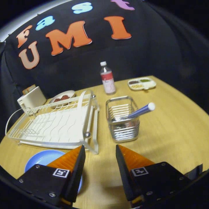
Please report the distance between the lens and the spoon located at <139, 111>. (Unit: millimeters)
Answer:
~151 mm
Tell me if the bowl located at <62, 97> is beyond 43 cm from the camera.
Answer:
yes
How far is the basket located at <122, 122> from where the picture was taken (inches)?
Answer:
~7.1 in
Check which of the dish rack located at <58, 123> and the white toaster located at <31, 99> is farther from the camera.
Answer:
the white toaster
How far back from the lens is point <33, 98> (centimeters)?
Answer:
~53.1 cm
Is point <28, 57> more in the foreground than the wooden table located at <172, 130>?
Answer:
no
